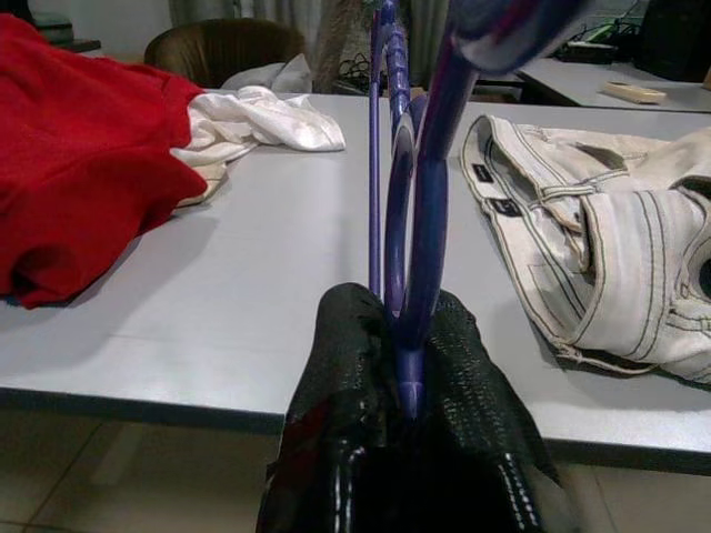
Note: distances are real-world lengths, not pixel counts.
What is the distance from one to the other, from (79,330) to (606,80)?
108.9cm

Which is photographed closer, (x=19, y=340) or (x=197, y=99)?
(x=19, y=340)

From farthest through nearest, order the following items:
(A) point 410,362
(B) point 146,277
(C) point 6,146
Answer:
(B) point 146,277 > (C) point 6,146 > (A) point 410,362

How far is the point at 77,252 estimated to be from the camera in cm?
25.0

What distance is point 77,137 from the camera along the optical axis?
27.0 cm

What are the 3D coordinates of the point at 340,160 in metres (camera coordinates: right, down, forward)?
(-0.016, -0.112, 0.480)

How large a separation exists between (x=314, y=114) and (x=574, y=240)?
1.127ft

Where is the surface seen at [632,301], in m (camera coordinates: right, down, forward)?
(0.127, 0.017, 0.204)

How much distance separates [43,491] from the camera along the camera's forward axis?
84.5 cm

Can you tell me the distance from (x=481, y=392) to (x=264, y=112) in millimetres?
501

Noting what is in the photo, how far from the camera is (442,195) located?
0.06 metres

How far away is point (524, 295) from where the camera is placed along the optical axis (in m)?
0.28

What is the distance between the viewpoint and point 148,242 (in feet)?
1.06

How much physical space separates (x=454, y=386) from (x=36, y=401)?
0.736 feet

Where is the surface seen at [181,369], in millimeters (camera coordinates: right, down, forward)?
(-87, 52, 223)

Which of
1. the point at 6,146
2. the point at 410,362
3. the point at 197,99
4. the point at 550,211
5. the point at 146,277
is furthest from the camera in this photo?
the point at 197,99

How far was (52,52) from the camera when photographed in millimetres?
318

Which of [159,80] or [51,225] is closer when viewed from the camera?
[51,225]

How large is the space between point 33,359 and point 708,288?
0.35m

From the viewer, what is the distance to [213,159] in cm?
42.9

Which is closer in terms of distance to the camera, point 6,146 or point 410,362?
point 410,362

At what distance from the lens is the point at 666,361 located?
8.07 inches
